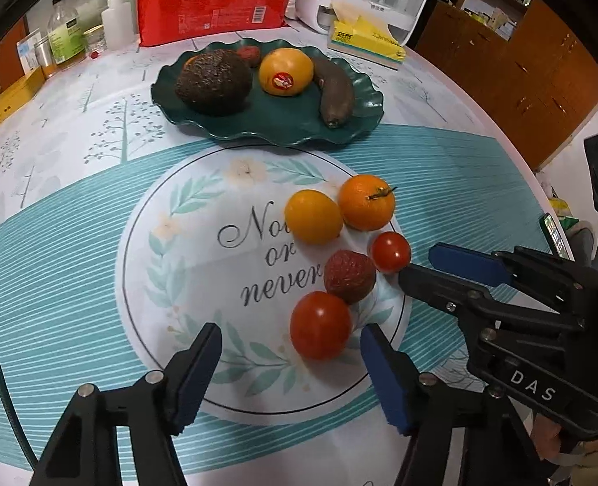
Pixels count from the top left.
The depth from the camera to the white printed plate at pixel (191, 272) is 141 mm.
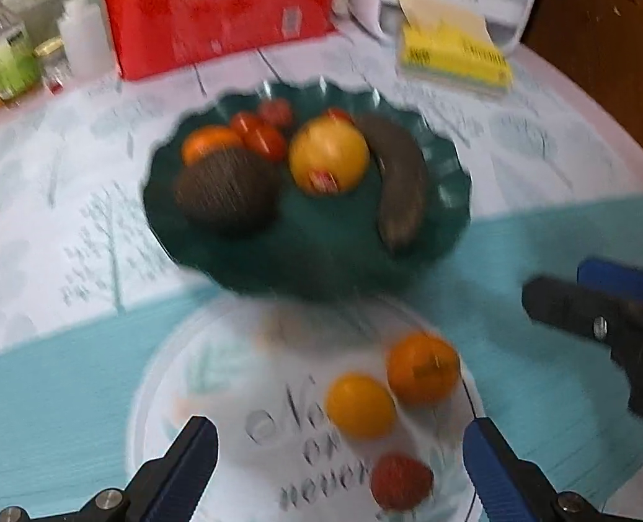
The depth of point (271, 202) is 232 mm.
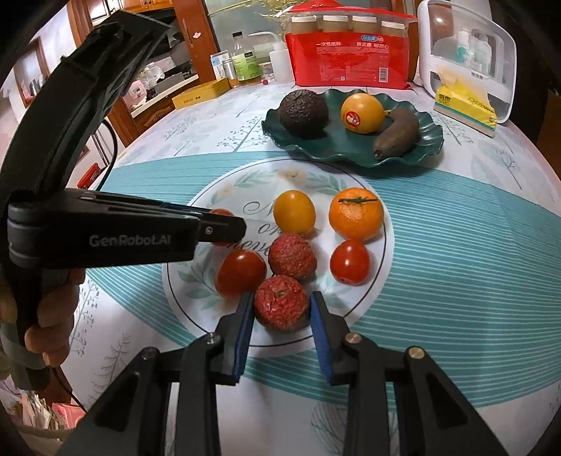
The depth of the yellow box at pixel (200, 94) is 520 mm.
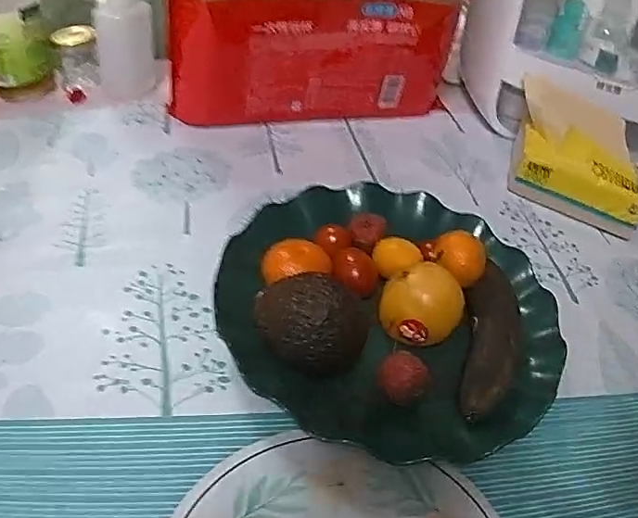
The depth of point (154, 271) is 403 mm.
